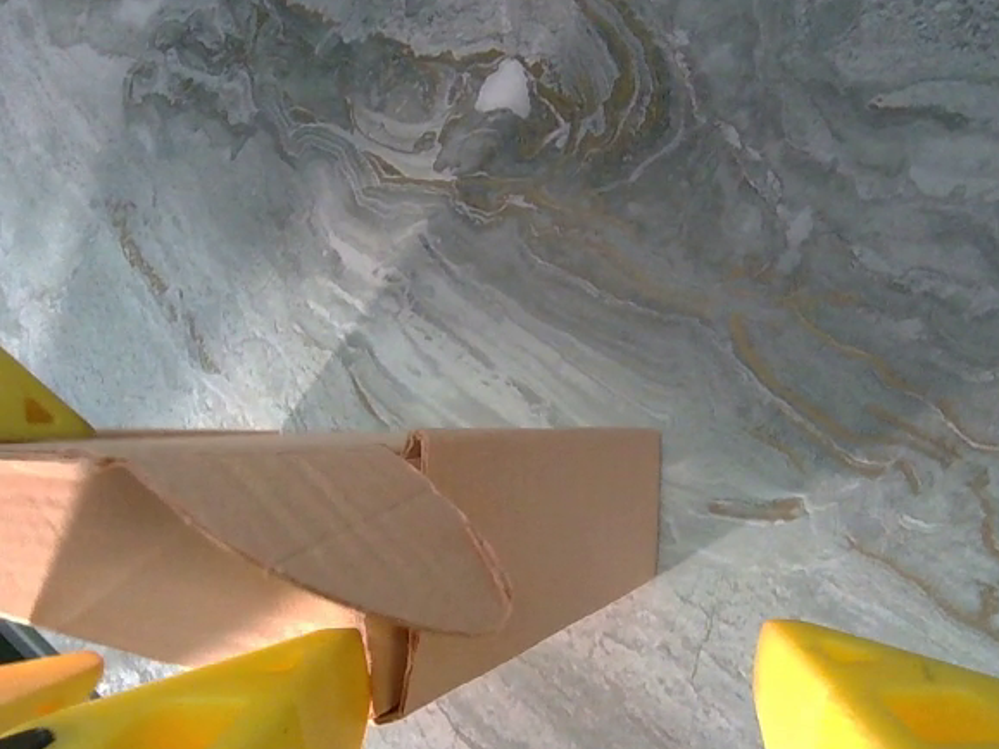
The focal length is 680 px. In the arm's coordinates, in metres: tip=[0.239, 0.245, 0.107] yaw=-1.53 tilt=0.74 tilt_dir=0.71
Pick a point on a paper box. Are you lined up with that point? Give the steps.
Paper box: at (496, 504)
Going straight down, the gripper lands at: (736, 572)
Offset right in the picture ≈ -0.021 m
Offset up in the picture ≈ 0.020 m
Picture right, in the arm's axes = (cos(yaw), sin(yaw)) = (cos(-1.53), sin(-1.53)) = (0.041, -0.999)
Picture up, in the arm's axes = (-sin(yaw), cos(yaw)) = (0.999, 0.041)
Move = offset right × picture right + offset up × picture up = -0.021 × (0.041, -0.999) + 0.020 × (0.999, 0.041) = (0.019, 0.022) m
New position = tip + move = (0.239, 0.245) + (0.019, 0.022) = (0.258, 0.267) m
Distance to move = √(0.019² + 0.022²) = 0.029 m
Lined up (within 0.02 m)? 0.029 ≥ 0.02, so no
